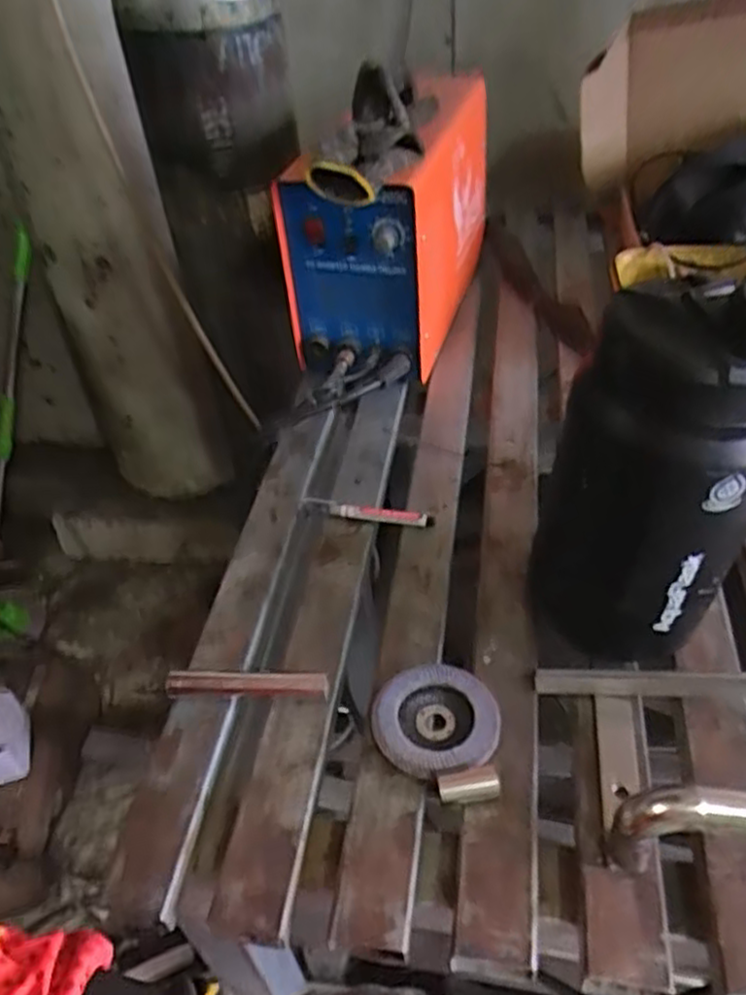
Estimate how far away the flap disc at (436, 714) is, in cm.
55.4
